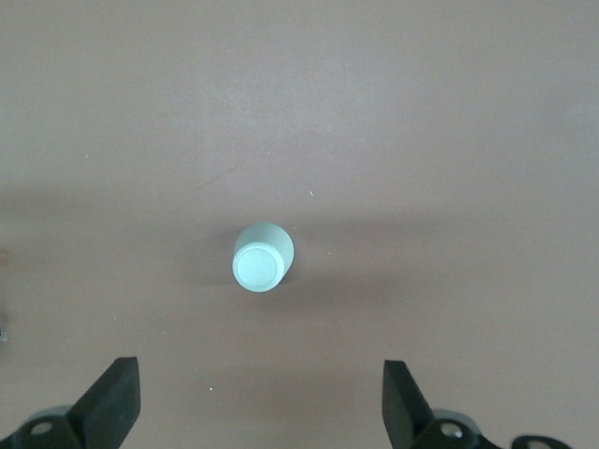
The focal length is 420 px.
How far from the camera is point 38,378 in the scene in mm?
561

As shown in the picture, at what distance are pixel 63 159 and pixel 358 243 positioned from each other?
388 mm

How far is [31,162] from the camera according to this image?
515 mm

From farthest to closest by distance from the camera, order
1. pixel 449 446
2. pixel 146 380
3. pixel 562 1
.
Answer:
pixel 146 380 → pixel 562 1 → pixel 449 446

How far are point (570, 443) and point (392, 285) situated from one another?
33.4cm

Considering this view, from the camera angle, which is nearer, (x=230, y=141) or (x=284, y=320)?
(x=230, y=141)

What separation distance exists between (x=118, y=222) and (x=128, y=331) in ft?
0.485

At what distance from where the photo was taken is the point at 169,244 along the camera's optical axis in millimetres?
531

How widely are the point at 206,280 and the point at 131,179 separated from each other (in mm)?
159

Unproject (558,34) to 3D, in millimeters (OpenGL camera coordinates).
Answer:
(308, 225, -489)

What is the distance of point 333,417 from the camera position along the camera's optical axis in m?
0.567

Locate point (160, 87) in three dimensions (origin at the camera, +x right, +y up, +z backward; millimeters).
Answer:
(-170, 168, -500)

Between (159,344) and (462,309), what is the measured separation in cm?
40.3

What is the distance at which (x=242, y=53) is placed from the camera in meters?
0.494

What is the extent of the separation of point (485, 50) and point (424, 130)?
0.116m

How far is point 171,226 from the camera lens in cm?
52.7

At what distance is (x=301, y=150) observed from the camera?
1.678ft

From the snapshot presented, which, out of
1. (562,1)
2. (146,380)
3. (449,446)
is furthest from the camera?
(146,380)

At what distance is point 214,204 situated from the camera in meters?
0.522

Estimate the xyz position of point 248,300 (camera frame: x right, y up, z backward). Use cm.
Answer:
(-6.7, -9.9, -54.2)

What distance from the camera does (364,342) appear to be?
0.550 meters

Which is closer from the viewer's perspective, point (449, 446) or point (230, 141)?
point (449, 446)

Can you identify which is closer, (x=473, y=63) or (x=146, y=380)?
(x=473, y=63)
